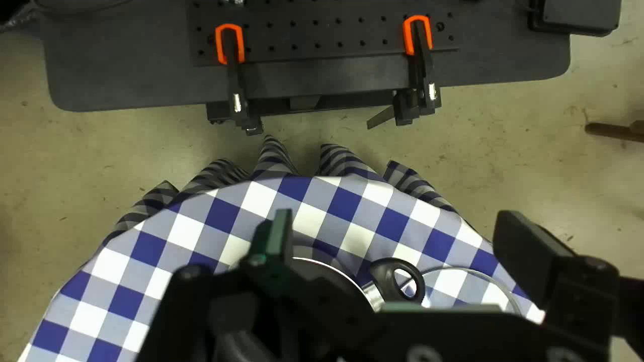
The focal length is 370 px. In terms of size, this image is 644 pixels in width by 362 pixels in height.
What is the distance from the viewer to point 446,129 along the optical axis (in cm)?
138.1

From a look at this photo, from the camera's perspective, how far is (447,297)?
0.58 meters

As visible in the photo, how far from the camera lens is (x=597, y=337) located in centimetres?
8.0

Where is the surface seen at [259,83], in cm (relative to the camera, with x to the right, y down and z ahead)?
(-7.2, -11.4, 42.4)

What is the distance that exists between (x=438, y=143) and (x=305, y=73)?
1.07 metres

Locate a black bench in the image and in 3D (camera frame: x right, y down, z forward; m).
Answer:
(322, 75), at (0.000, -0.123, 0.427)

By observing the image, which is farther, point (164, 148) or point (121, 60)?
point (164, 148)

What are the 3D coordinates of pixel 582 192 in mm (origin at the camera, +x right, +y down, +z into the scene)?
(1019, 42, 1446)

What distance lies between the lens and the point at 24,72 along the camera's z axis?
1.25 metres

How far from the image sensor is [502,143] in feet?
4.60

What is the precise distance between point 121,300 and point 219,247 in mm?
164

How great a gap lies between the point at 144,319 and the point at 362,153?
38.23 inches

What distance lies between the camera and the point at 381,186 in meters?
0.59

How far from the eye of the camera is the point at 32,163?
1.29m

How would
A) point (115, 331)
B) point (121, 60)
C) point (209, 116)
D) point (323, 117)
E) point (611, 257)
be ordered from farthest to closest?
point (611, 257) → point (323, 117) → point (209, 116) → point (115, 331) → point (121, 60)

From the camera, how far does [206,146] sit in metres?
1.33

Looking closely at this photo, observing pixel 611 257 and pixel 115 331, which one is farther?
pixel 611 257

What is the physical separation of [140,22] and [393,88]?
0.29 m

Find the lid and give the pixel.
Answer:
(468, 281)
